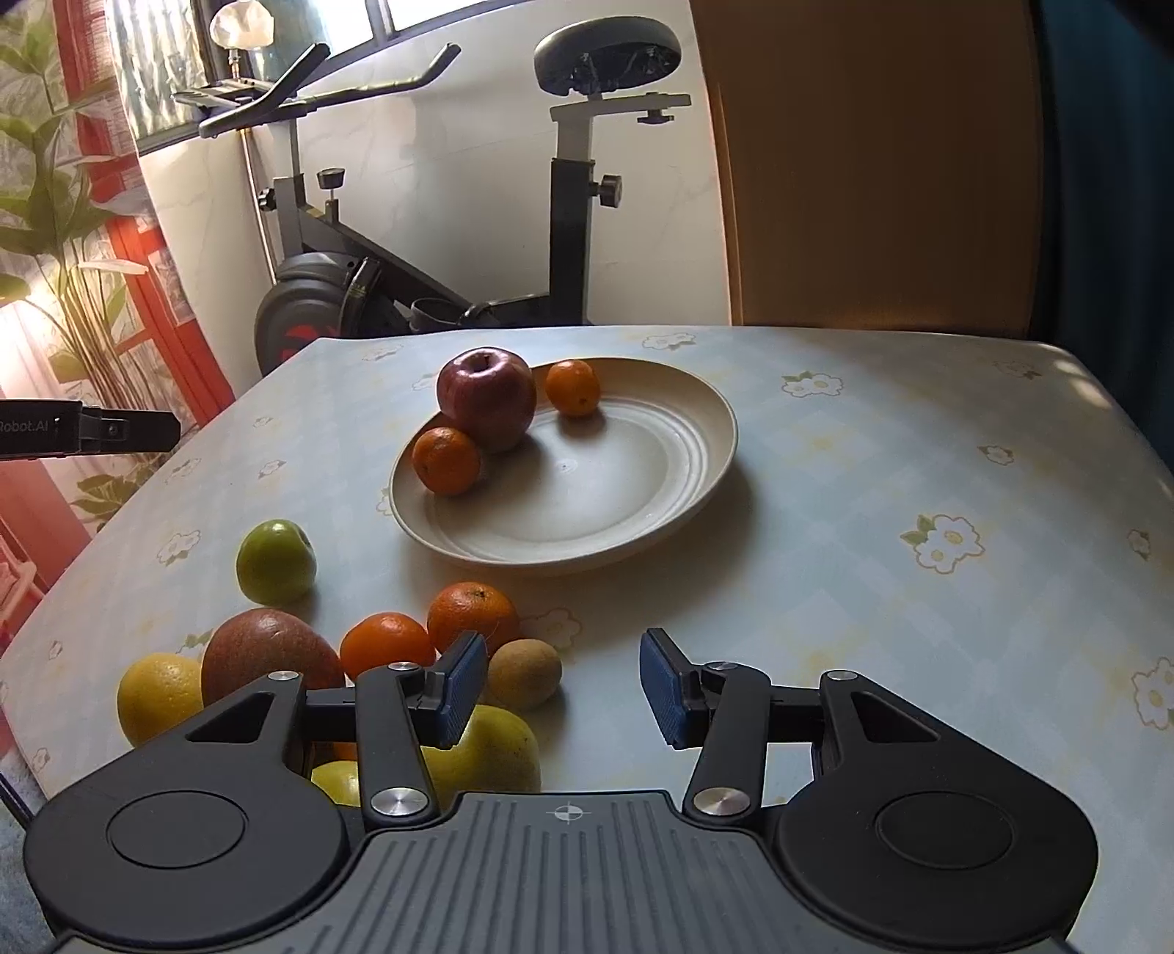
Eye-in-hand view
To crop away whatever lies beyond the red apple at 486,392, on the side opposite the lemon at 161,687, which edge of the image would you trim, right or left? Right
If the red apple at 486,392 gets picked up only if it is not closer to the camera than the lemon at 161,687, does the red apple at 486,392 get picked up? Yes
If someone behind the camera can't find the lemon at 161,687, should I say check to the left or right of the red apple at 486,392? Left
